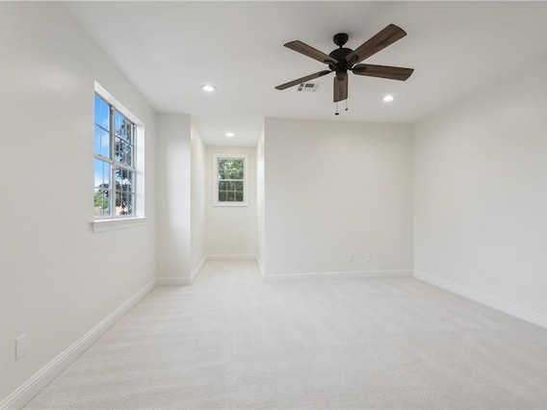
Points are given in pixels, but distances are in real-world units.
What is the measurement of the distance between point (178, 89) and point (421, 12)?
2.61 metres

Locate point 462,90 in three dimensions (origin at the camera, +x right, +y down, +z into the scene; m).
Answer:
(2.28, -1.37, 3.49)

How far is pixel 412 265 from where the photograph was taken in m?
4.90

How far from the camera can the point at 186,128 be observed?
4.47 meters

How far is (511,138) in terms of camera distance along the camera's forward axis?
3.08 m

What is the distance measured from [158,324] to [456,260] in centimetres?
372

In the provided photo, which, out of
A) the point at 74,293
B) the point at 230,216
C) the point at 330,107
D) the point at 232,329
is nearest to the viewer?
the point at 74,293

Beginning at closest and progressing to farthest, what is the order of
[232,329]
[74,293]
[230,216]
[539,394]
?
[539,394] → [74,293] → [232,329] → [230,216]

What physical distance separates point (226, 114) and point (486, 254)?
12.7ft

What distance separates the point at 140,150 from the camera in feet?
12.7

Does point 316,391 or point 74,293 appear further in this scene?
point 74,293

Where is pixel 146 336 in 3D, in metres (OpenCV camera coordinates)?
(-1.10, 1.15, 2.65)

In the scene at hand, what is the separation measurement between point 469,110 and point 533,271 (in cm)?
202

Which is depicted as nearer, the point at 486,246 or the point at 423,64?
the point at 423,64

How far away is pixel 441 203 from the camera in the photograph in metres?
4.21

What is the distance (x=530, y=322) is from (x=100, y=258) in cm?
408

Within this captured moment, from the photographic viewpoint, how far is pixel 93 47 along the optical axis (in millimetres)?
2532

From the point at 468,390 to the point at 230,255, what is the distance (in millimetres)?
5497

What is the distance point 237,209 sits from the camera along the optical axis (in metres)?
6.93

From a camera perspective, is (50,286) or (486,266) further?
(486,266)

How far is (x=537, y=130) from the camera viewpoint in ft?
9.16

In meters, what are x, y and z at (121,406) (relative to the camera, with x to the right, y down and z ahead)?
(-0.85, 1.14, 1.71)

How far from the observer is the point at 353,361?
7.00 feet
